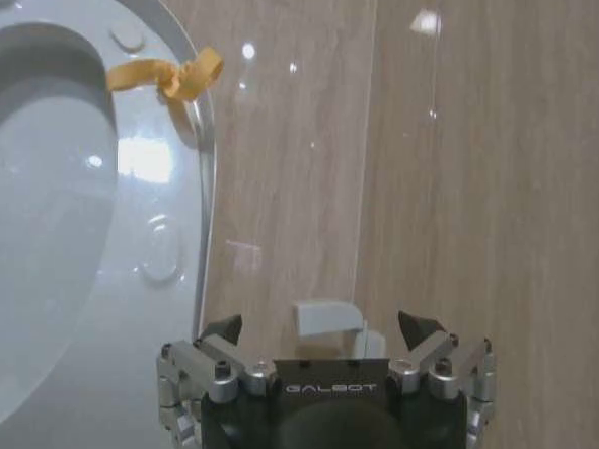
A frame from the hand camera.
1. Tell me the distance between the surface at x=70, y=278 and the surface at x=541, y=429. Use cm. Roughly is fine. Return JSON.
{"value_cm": 43}
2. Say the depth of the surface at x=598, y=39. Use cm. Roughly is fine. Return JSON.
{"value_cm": 25}
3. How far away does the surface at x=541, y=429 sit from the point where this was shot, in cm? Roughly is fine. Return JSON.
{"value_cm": 26}
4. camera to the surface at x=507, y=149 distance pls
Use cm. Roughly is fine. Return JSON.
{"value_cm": 33}
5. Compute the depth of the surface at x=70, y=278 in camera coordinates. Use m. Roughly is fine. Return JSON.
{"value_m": 0.31}
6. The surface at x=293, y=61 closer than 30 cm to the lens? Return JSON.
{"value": false}
